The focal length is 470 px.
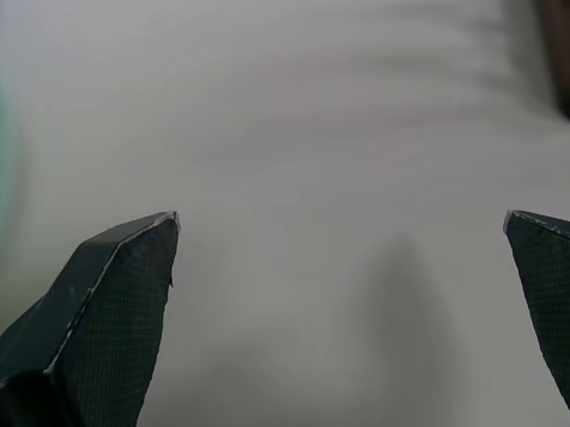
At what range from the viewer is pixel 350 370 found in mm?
115

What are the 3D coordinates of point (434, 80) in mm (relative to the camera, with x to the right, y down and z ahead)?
(57, -51, 176)

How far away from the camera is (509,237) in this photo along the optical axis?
0.329 feet

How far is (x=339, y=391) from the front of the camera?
0.11m

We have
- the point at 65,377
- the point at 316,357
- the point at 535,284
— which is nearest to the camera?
the point at 65,377

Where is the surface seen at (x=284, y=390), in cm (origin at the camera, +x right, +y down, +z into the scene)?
(0.0, 4.1, 11.0)

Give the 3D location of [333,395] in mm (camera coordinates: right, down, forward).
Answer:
(11, 42, 111)

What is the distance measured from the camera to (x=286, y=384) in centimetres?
11.1

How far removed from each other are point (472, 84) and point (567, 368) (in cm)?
12.3

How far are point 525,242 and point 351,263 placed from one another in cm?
4.9

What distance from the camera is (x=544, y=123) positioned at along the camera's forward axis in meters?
0.16

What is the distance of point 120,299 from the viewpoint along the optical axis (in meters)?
0.07

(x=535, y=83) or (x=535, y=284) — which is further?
(x=535, y=83)

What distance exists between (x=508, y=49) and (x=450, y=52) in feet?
0.08

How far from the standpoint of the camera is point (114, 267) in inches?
2.86

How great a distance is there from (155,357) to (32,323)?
0.096 ft

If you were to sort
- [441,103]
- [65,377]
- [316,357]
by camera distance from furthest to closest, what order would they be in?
1. [441,103]
2. [316,357]
3. [65,377]

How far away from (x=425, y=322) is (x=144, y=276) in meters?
0.07

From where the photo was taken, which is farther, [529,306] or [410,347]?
[410,347]

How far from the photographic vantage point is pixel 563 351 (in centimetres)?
8.1

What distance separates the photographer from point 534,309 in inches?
3.62

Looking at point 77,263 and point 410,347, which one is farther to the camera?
point 410,347
